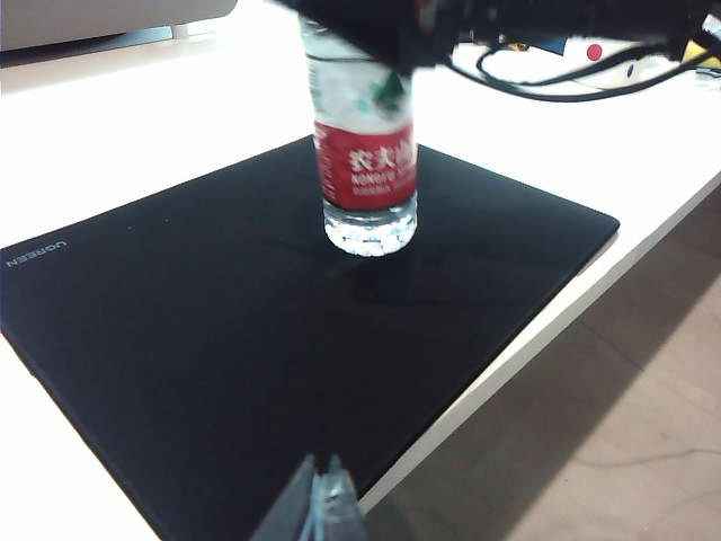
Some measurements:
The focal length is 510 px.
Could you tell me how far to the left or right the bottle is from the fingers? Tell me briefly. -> The arm's lateral step to align the jaws with the bottle is 0.005 metres right.
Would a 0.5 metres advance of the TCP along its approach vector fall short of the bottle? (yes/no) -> no
